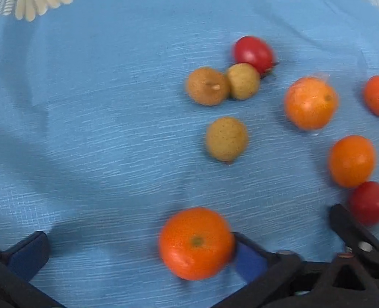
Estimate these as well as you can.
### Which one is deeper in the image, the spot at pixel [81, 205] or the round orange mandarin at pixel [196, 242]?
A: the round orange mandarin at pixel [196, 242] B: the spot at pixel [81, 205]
B

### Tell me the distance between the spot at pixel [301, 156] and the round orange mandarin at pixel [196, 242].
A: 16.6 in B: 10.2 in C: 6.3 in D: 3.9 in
D

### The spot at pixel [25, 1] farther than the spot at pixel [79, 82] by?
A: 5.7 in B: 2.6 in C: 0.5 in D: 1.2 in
D

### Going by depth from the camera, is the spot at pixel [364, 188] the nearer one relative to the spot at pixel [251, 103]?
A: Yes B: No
A

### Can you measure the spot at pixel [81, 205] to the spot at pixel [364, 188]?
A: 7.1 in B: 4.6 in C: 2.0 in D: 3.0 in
A

